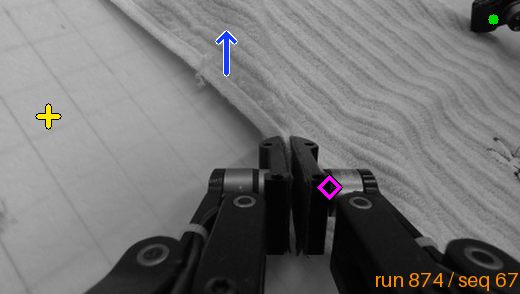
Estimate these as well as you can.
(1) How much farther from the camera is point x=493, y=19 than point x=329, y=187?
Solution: About 13.4 cm.
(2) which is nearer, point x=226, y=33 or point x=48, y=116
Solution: Point x=48, y=116 is nearer.
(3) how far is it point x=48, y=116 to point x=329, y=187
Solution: Close to 11.1 cm.
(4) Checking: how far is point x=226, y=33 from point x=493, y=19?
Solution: ~21.8 cm
